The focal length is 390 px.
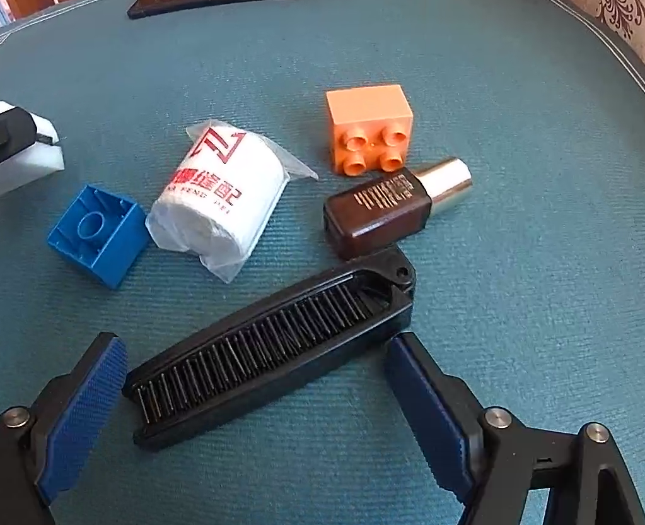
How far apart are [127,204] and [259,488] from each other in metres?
0.112

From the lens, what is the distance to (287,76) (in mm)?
202

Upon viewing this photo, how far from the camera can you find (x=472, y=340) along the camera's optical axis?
12.7cm

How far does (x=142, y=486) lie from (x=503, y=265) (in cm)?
15.1

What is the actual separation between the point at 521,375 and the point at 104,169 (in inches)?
8.20

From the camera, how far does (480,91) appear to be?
7.60 inches

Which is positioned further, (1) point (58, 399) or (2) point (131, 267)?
(2) point (131, 267)

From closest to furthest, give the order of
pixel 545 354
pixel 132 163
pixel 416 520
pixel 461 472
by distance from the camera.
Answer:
pixel 461 472, pixel 416 520, pixel 545 354, pixel 132 163

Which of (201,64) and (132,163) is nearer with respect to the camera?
(132,163)

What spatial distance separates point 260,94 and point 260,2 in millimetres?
139

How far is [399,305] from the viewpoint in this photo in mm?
119

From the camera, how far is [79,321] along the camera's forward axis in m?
0.131

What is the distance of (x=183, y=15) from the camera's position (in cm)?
26.0

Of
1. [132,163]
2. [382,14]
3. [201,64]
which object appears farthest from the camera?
[382,14]

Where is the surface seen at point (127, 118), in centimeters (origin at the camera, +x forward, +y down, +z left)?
(19.2, -8.3, 11.1)

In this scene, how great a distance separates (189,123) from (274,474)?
169 mm

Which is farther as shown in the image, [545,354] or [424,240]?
[424,240]

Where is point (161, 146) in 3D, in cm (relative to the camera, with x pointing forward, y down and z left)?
(17.7, -5.9, 8.1)

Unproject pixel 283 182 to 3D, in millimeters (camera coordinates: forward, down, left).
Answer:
(139, -29, 14)

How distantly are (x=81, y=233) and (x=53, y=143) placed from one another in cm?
5.3

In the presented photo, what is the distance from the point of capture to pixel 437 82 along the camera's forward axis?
0.644 ft

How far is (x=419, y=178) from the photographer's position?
138 millimetres

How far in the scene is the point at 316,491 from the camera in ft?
0.343
